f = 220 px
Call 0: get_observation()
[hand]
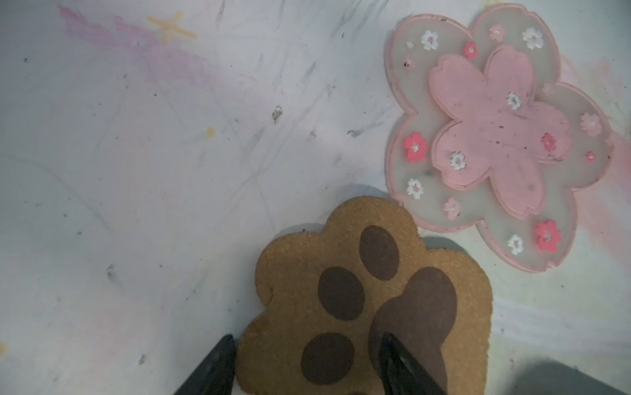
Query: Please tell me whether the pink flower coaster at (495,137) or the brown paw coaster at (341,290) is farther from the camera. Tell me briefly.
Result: The pink flower coaster is further away.
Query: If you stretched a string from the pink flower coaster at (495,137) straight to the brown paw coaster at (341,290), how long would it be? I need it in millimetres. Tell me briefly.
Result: The distance is about 126 millimetres.
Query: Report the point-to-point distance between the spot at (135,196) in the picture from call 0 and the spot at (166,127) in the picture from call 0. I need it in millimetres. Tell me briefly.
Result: I get 32 millimetres.
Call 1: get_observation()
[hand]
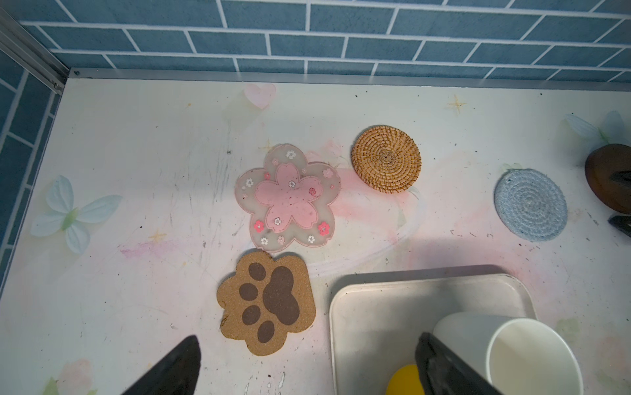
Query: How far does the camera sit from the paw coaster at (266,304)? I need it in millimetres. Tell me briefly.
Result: Looks like 287 millimetres.
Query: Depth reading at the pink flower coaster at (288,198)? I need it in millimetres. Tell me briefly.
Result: Around 324 millimetres.
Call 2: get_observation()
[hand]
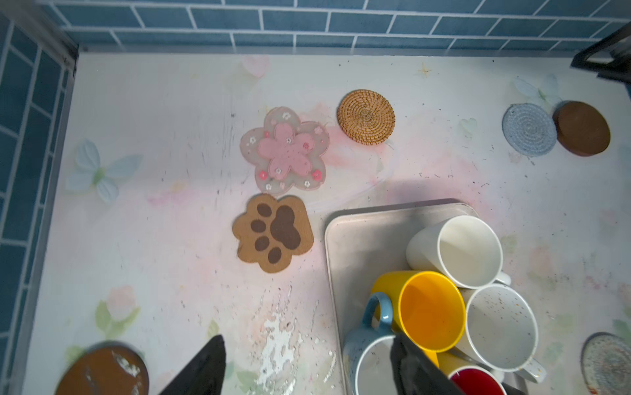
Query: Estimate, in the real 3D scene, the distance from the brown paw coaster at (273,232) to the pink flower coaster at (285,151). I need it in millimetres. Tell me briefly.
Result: About 135 millimetres apart.
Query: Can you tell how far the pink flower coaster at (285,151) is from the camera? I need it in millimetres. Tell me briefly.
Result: 385 millimetres.
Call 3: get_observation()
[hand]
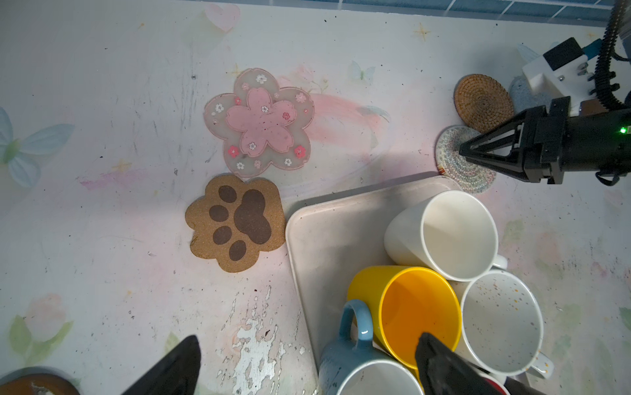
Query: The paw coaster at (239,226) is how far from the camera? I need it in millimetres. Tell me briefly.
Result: Close to 286 millimetres.
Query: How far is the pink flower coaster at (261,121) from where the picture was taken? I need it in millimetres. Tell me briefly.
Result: About 316 millimetres.
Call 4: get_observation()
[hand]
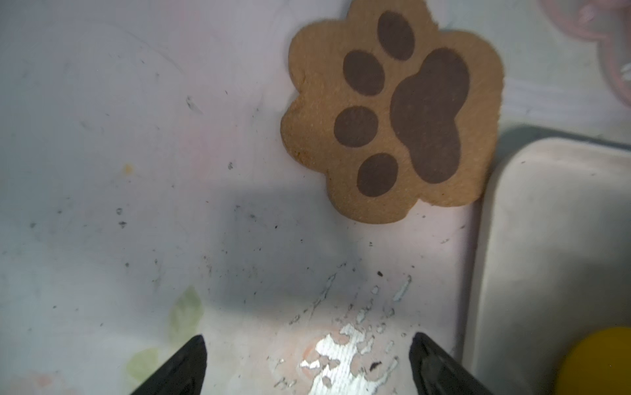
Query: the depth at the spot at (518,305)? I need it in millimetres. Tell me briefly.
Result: 134 millimetres or so.
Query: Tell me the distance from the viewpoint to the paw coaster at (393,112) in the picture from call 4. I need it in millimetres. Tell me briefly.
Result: Looks like 124 millimetres.
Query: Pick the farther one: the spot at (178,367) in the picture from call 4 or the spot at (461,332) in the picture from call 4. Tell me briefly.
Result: The spot at (461,332) in the picture from call 4 is further.
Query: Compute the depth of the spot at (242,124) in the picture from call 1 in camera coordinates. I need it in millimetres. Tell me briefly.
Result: Estimated at 351 millimetres.
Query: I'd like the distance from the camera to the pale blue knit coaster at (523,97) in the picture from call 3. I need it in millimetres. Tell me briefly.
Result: Maybe 397 millimetres.
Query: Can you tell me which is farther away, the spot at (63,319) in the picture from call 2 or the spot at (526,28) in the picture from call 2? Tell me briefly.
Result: The spot at (526,28) in the picture from call 2 is further away.
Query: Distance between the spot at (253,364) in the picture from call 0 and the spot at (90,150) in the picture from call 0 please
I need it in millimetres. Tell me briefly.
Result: 111 millimetres or so.
